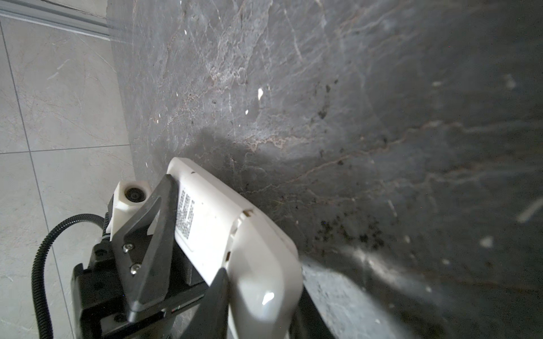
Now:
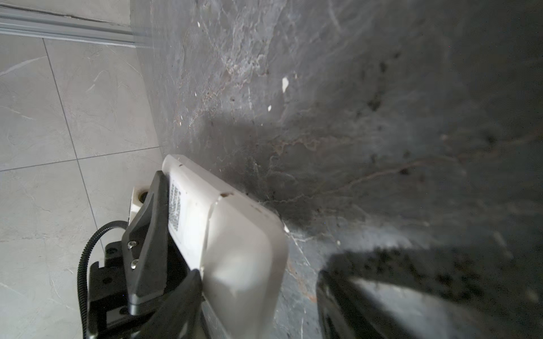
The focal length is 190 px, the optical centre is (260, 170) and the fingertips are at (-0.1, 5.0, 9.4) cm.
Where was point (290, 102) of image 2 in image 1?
[263, 108]
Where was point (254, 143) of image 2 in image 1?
[232, 141]
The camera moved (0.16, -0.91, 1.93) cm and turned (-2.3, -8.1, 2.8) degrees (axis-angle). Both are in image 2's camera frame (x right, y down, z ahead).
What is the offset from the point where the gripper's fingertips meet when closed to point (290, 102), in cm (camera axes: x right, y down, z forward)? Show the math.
Match in image 1: (263, 108)
Lens distortion: small
Corrected for the turn = (263, 108) rotated by (2.3, 8.1, -2.8) degrees = (287, 98)
Shift in y = 98 - 102 = -4 px, too small to triangulate
Depth by eye ≈ 9.5 cm
Right of the camera ≈ 1.5 cm
Down from the camera ≈ -3.1 cm
From the fingertips = (right, down, depth) - fingertips = (1.5, -3.1, 9.5) - (-0.1, 5.0, 9.4) = (1.6, -8.1, 0.1) cm
Between the fingers? no
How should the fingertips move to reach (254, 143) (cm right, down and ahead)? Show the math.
Match in image 1: (232, 141)
Lens distortion: small
Corrected for the turn = (232, 141) rotated by (2.3, 8.1, -2.8) degrees = (257, 134)
Shift in y = 134 - 143 = -9 px, too small to triangulate
Depth by eye ≈ 12.8 cm
Right of the camera = (x - centre x) · depth / focal length = (254 - 260) · 12.8 / 190 = -0.4 cm
Down from the camera = (y - centre y) · depth / focal length = (143 - 170) · 12.8 / 190 = -1.8 cm
From the fingertips = (right, down, depth) - fingertips = (-0.4, -1.8, 12.8) - (-0.1, 5.0, 9.4) = (-0.3, -6.8, 3.4) cm
Between the fingers? no
